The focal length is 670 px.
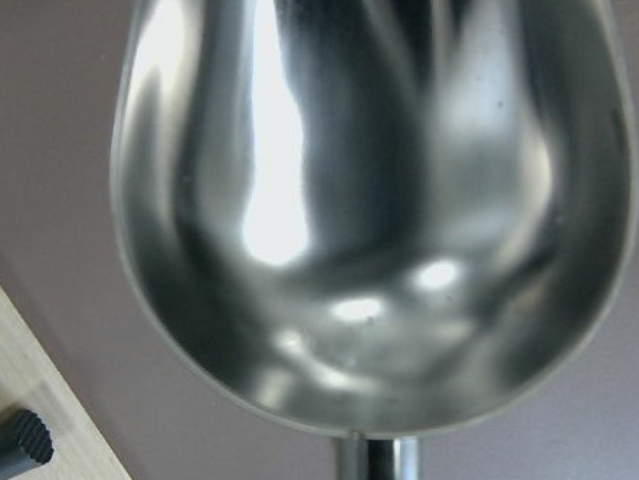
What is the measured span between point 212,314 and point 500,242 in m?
0.068

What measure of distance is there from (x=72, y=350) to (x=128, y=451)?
0.070m

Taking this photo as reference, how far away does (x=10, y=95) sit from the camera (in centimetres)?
34.4

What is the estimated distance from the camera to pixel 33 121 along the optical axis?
34.8 cm

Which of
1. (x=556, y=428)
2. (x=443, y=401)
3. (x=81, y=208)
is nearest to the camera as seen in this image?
(x=443, y=401)

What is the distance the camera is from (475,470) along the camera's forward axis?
0.426 metres

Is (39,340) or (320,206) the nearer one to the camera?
(320,206)

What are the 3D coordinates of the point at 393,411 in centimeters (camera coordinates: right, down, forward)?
(1.6, 3.6, 13.8)

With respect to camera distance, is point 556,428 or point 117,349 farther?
point 556,428

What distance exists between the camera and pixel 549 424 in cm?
42.6

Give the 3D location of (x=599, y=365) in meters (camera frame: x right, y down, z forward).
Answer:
(0.178, 0.080, 0.423)

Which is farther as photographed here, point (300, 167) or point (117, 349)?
point (117, 349)

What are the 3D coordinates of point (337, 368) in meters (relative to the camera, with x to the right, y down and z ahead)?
(0.004, 0.028, 0.145)

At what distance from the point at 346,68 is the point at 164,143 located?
0.045 meters

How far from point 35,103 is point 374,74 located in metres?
0.252

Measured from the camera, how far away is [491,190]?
15.5 cm

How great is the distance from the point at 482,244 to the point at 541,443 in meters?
0.322

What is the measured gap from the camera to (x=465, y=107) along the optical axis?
0.509 feet

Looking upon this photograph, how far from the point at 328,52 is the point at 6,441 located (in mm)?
284

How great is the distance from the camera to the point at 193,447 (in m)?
0.395

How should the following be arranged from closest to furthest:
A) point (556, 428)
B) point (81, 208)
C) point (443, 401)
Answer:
point (443, 401) → point (81, 208) → point (556, 428)

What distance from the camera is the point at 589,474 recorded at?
438 mm

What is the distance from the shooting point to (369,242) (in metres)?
0.153
